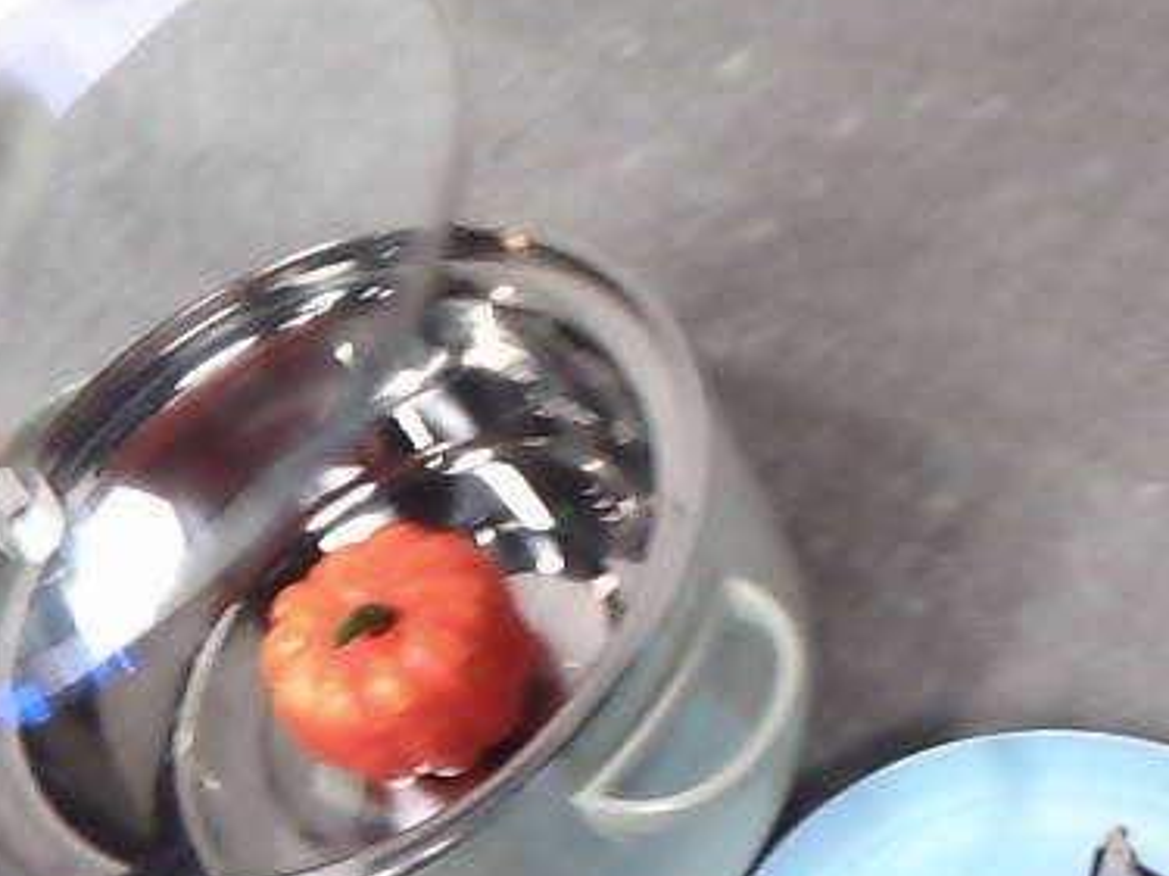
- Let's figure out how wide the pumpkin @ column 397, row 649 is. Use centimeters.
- Roughly 7.5 centimeters
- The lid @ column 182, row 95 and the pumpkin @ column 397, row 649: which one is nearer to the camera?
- The pumpkin
